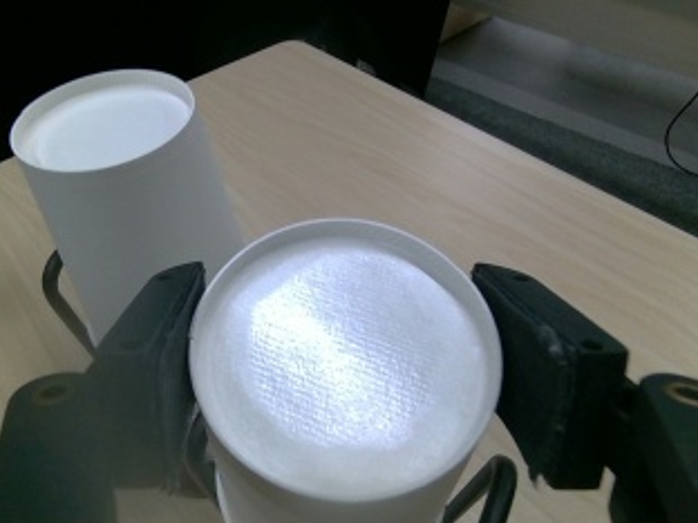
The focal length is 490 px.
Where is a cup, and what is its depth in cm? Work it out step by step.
Position in the image: (108, 139)
Opposite edges: (49, 228), (214, 158)
Size in pixels = sqrt((214 - 49)^2 + (228 - 158)^2) = 179 px
Real size ≈ 5.4 cm
Distance from the camera = focal length * real size / size in pixels = 490 * 5.4 / 179 = 14.8 cm
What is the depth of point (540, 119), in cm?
158.5
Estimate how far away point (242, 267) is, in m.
0.088
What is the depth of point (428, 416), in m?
0.074
